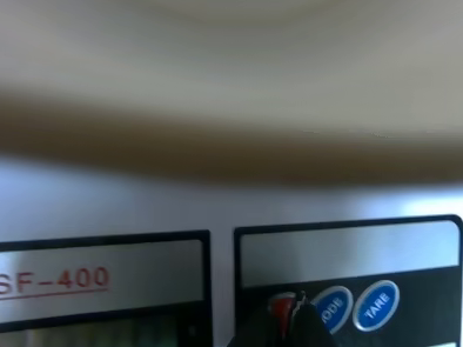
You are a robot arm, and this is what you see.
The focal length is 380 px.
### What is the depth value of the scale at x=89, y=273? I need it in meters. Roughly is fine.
0.08

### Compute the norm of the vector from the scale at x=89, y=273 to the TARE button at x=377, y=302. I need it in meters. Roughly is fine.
0.07

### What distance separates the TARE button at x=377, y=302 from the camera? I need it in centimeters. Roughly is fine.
10

